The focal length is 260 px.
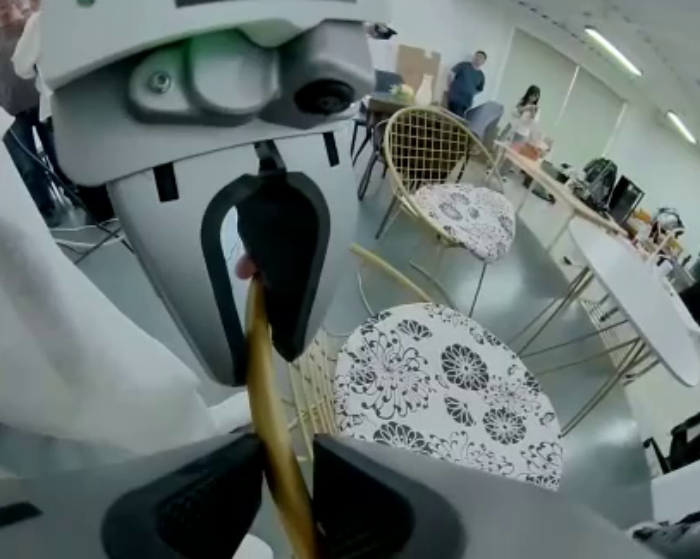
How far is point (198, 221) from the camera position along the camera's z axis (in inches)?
3.54

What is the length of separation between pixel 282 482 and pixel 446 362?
0.453m

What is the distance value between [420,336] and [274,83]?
0.459 meters

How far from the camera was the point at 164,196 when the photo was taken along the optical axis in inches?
3.25

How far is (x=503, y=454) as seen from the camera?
0.343 metres

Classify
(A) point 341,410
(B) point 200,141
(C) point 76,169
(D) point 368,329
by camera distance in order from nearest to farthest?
(C) point 76,169
(B) point 200,141
(A) point 341,410
(D) point 368,329

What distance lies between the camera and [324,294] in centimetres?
13.9

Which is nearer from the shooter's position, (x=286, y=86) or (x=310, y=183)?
(x=286, y=86)

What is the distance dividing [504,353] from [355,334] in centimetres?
31.8

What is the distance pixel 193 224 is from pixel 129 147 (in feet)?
0.121

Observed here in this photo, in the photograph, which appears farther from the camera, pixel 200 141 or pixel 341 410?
pixel 341 410

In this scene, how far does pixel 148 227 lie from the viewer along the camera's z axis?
0.079 metres

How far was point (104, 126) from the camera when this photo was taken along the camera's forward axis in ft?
0.180

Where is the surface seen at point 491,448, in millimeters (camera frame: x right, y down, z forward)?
(240, 258, 354)

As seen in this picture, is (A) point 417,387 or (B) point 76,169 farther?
(A) point 417,387

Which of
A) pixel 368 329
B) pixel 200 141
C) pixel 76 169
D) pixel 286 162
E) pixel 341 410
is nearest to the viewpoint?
pixel 76 169

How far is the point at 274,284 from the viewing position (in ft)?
0.464

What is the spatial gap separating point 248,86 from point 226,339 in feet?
0.336

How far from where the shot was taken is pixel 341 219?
0.136 m

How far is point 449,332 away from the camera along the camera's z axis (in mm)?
497

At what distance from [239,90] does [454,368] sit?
50.2 cm

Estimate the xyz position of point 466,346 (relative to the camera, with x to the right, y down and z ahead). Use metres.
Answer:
(0.232, 0.125, 0.491)

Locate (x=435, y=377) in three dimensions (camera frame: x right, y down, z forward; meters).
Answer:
(0.157, 0.169, 0.440)
